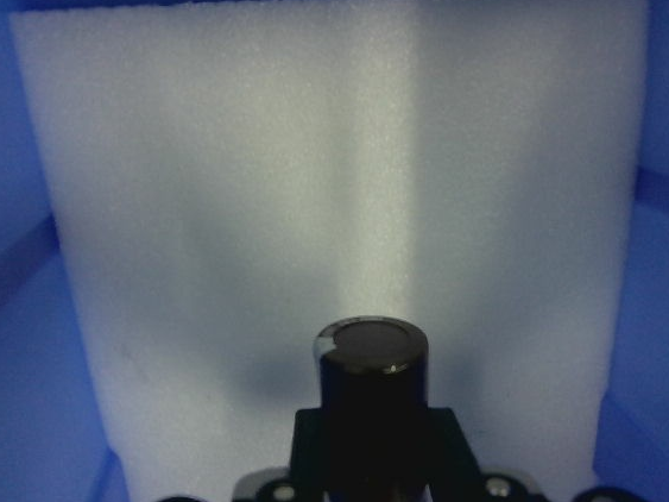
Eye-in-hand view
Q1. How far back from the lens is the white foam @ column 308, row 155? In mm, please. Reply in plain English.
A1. I'd say 179 millimeters.

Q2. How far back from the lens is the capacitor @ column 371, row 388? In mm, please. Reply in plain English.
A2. I'd say 138 millimeters.

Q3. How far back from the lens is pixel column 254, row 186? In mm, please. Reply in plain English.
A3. I'd say 180 millimeters.

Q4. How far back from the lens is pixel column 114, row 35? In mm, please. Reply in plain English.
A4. I'd say 160 millimeters.

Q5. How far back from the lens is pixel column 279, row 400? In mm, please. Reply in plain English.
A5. I'd say 209 millimeters.

